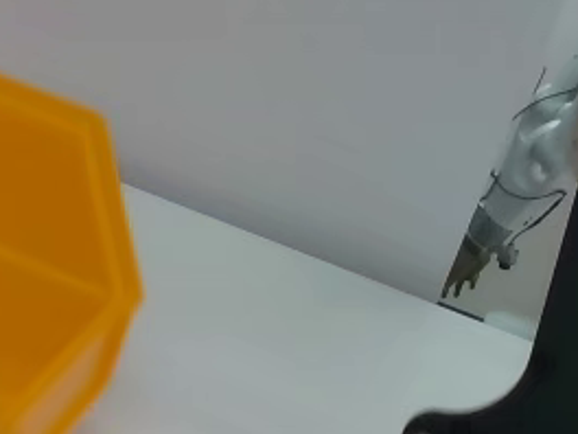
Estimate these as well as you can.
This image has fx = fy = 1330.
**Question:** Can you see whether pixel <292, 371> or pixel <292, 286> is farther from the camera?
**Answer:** pixel <292, 286>

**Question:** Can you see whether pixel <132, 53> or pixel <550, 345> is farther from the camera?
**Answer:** pixel <132, 53>

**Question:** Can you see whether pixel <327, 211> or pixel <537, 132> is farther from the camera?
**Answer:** pixel <537, 132>

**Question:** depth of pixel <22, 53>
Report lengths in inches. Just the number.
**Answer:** 32.0

